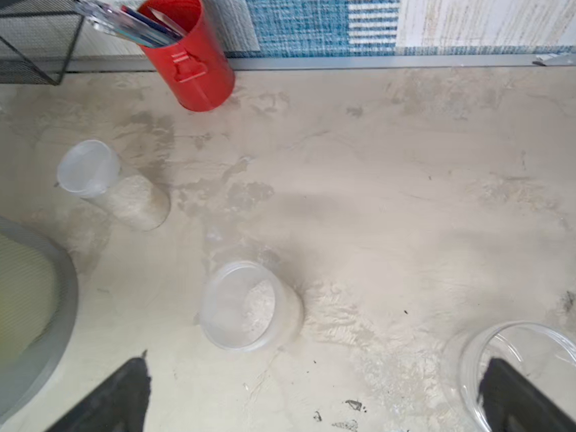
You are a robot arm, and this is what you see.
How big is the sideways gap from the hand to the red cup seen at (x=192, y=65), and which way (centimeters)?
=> Left 16.0 cm.
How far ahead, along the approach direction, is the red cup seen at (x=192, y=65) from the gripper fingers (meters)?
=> 0.386 m.
